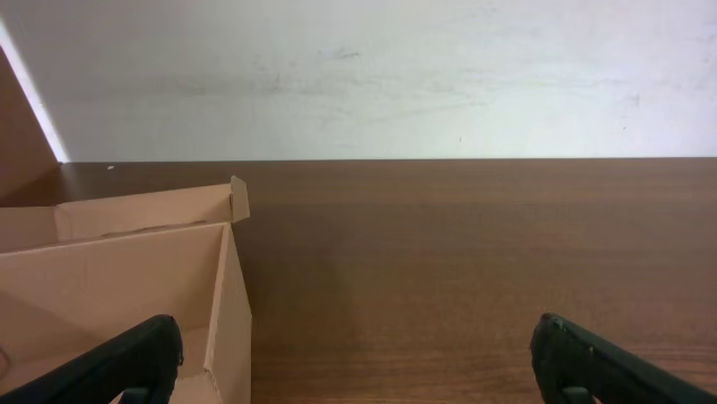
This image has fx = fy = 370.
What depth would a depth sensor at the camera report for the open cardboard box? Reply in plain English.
270 millimeters from the camera.
